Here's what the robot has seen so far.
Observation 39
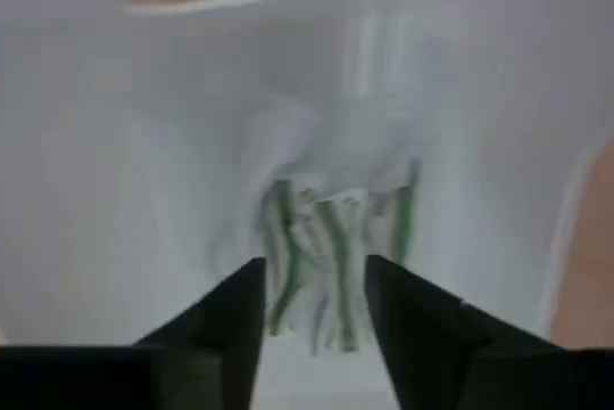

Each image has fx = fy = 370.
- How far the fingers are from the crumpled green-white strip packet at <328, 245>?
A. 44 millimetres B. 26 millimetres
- A
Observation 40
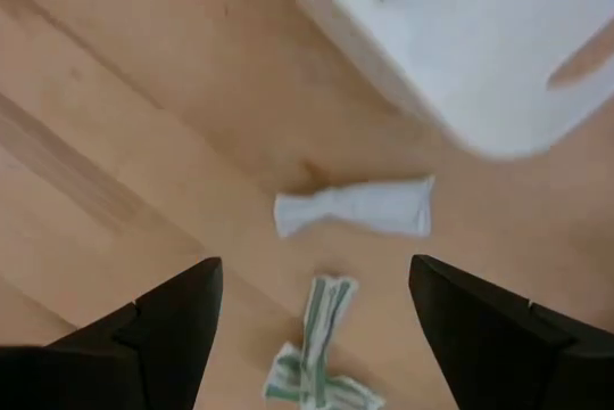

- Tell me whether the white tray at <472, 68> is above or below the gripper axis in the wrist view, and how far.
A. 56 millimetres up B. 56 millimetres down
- A
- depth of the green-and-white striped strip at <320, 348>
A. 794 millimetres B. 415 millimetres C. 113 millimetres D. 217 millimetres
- D
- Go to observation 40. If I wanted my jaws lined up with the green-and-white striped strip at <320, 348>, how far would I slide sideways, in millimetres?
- 13 millimetres right.
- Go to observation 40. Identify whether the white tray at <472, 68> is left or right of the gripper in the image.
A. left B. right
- B
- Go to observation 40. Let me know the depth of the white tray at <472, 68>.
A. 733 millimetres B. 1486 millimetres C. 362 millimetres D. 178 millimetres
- D
